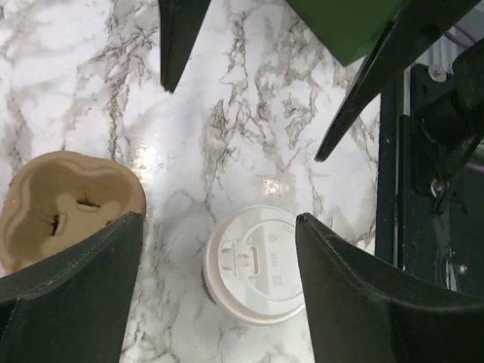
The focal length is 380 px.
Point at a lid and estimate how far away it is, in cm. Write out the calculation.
Location: (252, 248)
Edges: (245, 208), (258, 322)
Size in pixels = sqrt((258 - 245)^2 + (322 - 208)^2) = 115 px
Real size: about 8.1 cm
Distance = focal length * real size / size in pixels = 380 * 8.1 / 115 = 26.8 cm
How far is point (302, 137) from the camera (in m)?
0.460
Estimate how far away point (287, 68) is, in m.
0.492
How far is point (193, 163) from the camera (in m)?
0.416
